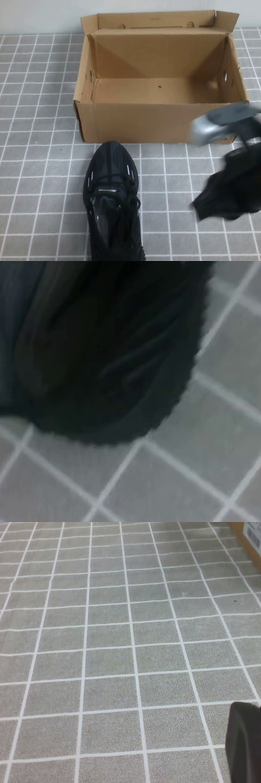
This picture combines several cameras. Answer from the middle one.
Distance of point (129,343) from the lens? 285 millimetres
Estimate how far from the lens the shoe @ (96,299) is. 292 millimetres
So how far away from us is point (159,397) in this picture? 285 millimetres
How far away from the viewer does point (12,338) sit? 306 millimetres
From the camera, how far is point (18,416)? 310 millimetres
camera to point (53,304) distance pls 299 millimetres
